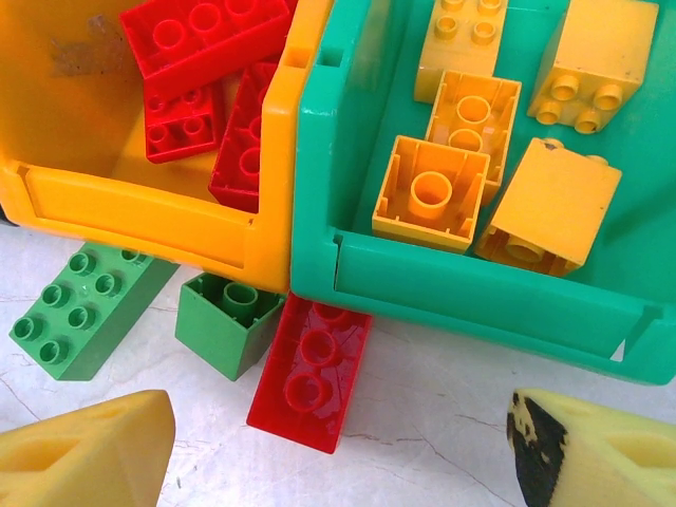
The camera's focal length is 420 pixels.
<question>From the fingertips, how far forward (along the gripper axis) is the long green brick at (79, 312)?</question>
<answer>About 7.0 centimeters</answer>
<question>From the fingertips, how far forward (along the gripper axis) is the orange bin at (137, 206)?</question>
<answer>About 7.2 centimeters</answer>
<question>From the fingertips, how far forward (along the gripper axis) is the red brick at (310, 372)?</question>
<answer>About 4.4 centimeters</answer>
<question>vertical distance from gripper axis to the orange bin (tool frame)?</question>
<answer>Up 2.3 centimeters</answer>
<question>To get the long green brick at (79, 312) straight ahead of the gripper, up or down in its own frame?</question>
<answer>Down</answer>
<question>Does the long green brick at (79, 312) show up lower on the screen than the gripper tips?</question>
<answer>No</answer>
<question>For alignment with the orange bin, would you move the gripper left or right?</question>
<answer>Left</answer>
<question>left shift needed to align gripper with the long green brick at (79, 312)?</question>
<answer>Yes</answer>
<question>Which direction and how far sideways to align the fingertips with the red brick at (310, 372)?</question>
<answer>Left 1.0 centimeters</answer>
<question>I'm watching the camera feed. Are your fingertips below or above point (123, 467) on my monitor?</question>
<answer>Above</answer>
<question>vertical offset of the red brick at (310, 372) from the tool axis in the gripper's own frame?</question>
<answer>Down 2.8 centimeters</answer>
